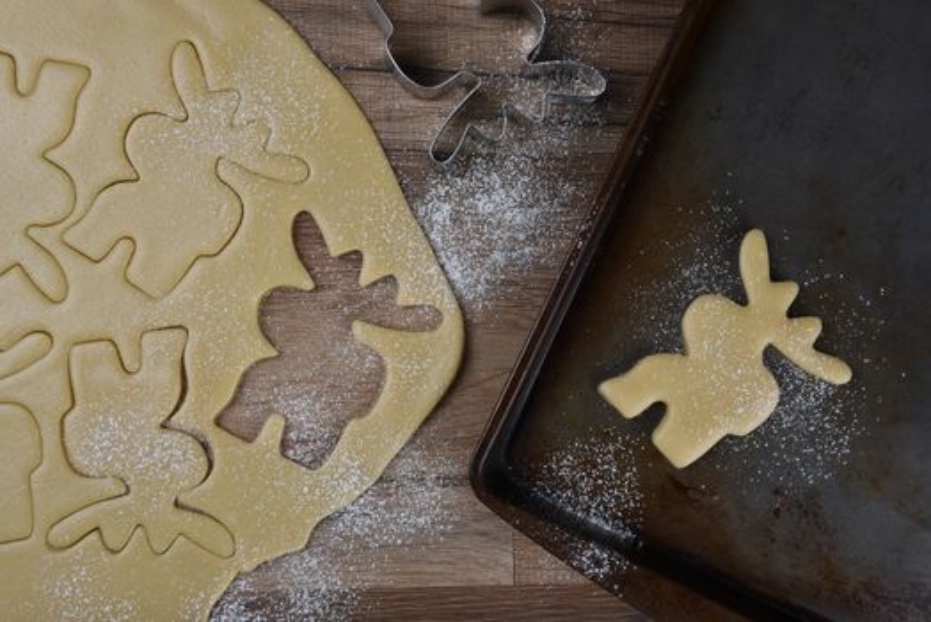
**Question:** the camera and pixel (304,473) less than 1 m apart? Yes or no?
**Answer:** Yes

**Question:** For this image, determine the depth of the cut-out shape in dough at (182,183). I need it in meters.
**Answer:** 0.557 m

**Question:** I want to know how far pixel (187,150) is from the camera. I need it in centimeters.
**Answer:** 55.7 cm

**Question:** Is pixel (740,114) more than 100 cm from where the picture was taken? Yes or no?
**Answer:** No

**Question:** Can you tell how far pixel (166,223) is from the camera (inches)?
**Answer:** 21.9 in

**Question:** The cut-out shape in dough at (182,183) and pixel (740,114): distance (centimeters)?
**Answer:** 18.9 cm

